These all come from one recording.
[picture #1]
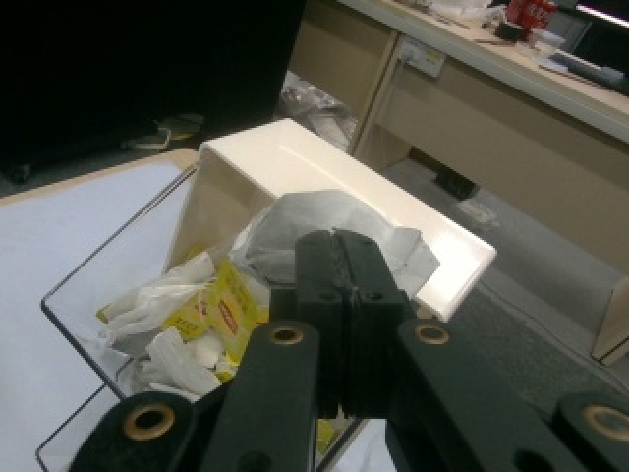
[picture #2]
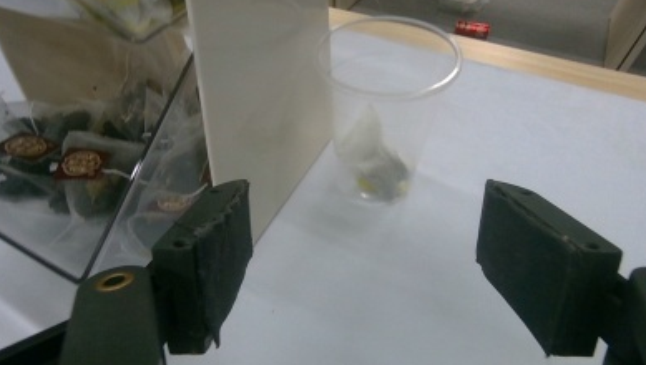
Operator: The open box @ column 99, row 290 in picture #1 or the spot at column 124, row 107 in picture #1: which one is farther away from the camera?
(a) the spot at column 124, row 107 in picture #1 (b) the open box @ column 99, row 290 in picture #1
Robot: a
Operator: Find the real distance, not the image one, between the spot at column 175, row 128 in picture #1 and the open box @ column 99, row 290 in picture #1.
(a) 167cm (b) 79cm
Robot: a
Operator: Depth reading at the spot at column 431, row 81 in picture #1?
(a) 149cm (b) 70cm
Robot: a
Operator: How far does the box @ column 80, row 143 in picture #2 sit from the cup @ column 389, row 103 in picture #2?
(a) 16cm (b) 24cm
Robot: a
